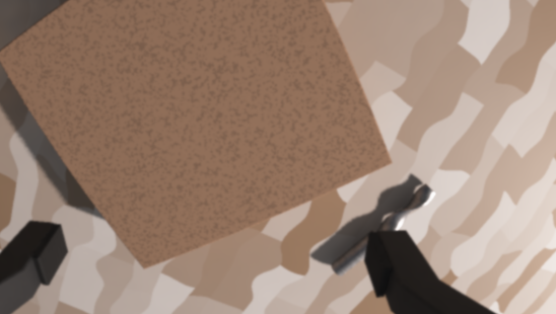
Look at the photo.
- The box at [199, 86] is how far from the camera? Use a full sentence.
- From the look of it, the box at [199, 86] is 0.193 metres from the camera.
- how far is the box at [199, 86] from the spot at pixel [466, 184] in real life
Use a full sentence.
- The direct distance between the spot at pixel [466, 184] and the box at [199, 86] works out to 0.191 metres.
- How far are the spot at pixel [442, 22] and the spot at pixel [275, 31] from each other? Use a full sentence.
- A string stretched from the spot at pixel [442, 22] to the spot at pixel [275, 31] would measure 0.105 metres.
- From where the camera stands, is the spot at pixel [230, 169] or the spot at pixel [466, 184] closer? Use a full sentence.
- Checking the spot at pixel [230, 169] against the spot at pixel [466, 184], the one with less depth is the spot at pixel [230, 169].
- Could you estimate how far the spot at pixel [325, 230] is from the camera? Use a full sentence.
- The spot at pixel [325, 230] sits 0.275 metres from the camera.
- What is the distance between the camera and the spot at pixel [285, 143]? Use a full sentence.
- The range from the camera to the spot at pixel [285, 143] is 0.209 metres.
- The spot at pixel [442, 22] — depth? Use a full sentence.
- The estimated depth of the spot at pixel [442, 22] from the camera is 0.220 metres.
- What is the depth value of the spot at pixel [80, 149]? Use a full sentence.
- From the viewpoint of this photo, the spot at pixel [80, 149] is 0.203 metres away.
